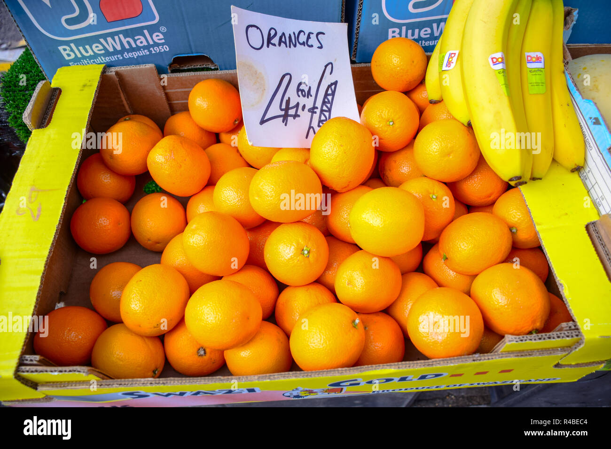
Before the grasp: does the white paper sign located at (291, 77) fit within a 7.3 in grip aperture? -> yes
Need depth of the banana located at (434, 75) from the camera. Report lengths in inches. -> 22 in from the camera.
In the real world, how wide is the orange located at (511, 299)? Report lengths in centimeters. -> It measures about 8 cm.
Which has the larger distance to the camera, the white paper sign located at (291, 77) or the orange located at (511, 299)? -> The white paper sign is deeper.
